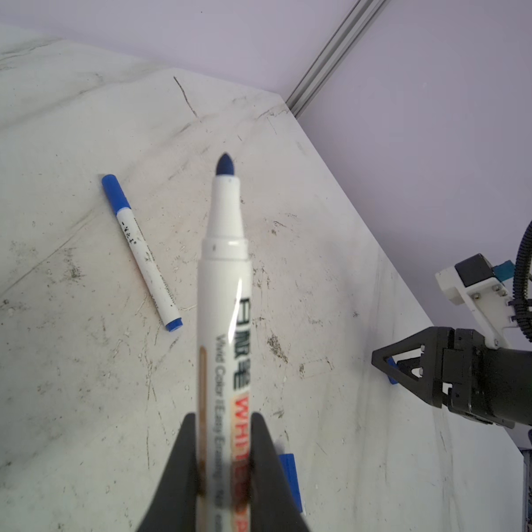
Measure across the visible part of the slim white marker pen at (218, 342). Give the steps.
Actual span ≈ 1.1 cm
Edge pixels: (197, 342), (249, 343)
Apparent span = √((249 - 197)² + (343 - 342)²) = 52 px
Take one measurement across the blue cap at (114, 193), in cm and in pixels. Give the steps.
Actual span ≈ 3.3 cm
Edge pixels: (105, 175), (121, 208)
Apparent span = √((121 - 105)² + (208 - 175)²) = 37 px
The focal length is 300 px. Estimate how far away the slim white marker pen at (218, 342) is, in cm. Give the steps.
Distance from the camera = focal length · actual span / apparent span = 300 · 1.1 / 52 = 6.3 cm
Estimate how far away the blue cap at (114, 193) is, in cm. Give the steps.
Distance from the camera = focal length · actual span / apparent span = 300 · 3.3 / 37 = 26.8 cm
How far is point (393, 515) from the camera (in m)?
0.269
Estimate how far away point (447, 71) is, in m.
0.471
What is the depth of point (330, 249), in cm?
43.0
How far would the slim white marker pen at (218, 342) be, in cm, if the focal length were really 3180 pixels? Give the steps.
Distance from the camera = focal length · actual span / apparent span = 3180 · 1.1 / 52 = 67.3 cm
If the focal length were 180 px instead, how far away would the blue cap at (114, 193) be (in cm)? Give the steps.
Distance from the camera = focal length · actual span / apparent span = 180 · 3.3 / 37 = 16.1 cm
